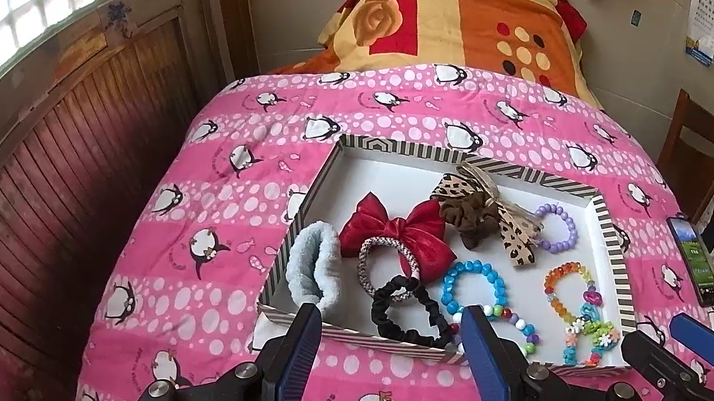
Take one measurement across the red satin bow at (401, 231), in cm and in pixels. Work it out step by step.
Physical size ≈ 9.8 cm
Endpoints: (352, 215), (449, 248)
Size in the image = √((449 − 352)² + (248 − 215)²) = 102 px
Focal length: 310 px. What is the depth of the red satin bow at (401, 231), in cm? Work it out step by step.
Distance from the camera = focal length × physical size / size in the image = 310 × 9.8 / 102 = 29.8 cm
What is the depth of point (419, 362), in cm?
23.4
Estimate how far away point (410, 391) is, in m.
0.220
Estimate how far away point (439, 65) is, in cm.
44.9
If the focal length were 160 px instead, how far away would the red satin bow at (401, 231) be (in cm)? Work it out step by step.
Distance from the camera = focal length × physical size / size in the image = 160 × 9.8 / 102 = 15.4 cm
